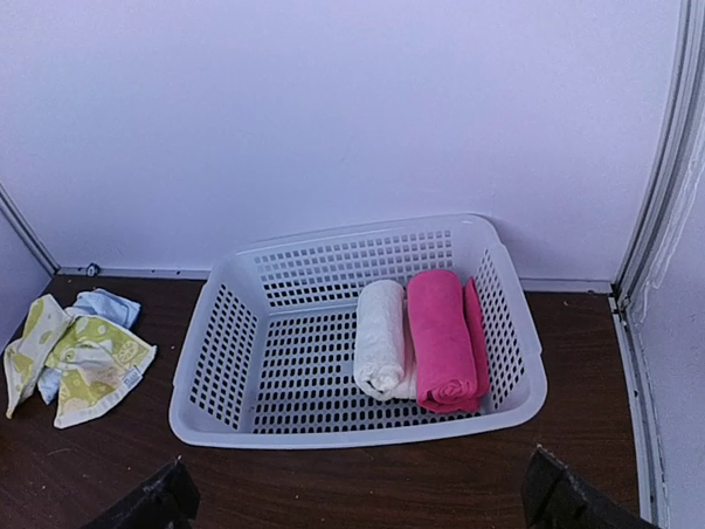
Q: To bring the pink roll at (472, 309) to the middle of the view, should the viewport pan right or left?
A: right
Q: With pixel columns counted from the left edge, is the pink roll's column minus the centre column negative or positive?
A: positive
